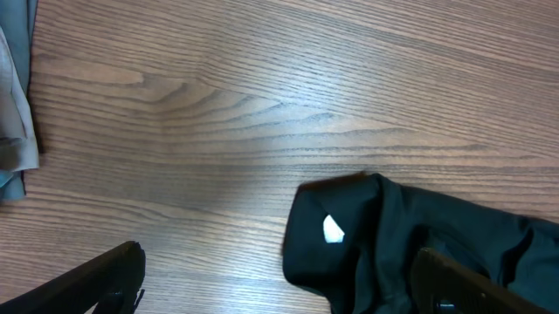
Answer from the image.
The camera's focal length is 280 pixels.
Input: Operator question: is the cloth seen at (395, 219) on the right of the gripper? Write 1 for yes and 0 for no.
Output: 1
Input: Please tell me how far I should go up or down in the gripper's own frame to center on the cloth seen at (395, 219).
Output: 12.5 centimeters down
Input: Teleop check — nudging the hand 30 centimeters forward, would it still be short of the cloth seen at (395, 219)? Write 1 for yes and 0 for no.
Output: 0
